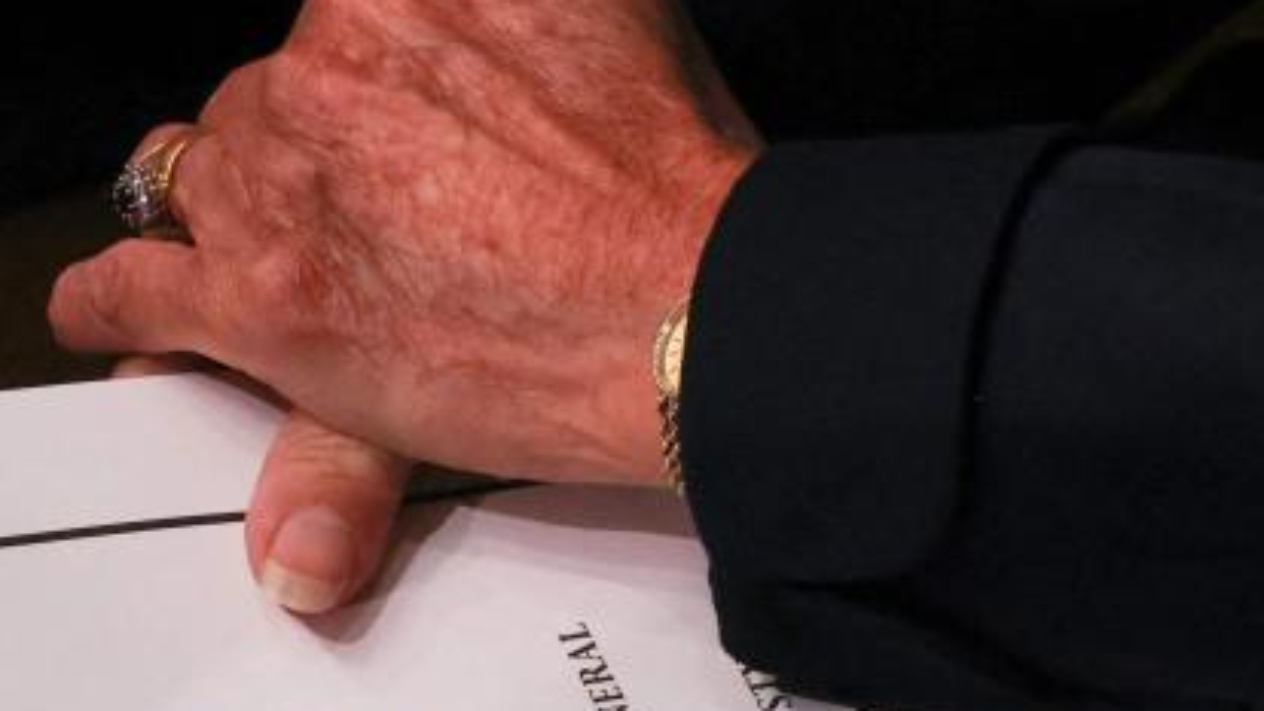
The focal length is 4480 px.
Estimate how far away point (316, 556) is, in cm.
62.5
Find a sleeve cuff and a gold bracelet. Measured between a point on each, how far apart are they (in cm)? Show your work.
Sleeve cuff: at (844, 352), depth ≈ 61.1 cm
Gold bracelet: at (667, 382), depth ≈ 63.3 cm
Offset across the image ≈ 2.5 cm
Depth offset = 63.3 - 61.1 = 2.2 cm
Distance = √(offset across the image² + depth offset²) = √(2.5² + 2.2²) = 3.3 cm
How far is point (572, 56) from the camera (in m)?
0.676
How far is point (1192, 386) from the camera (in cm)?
60.2
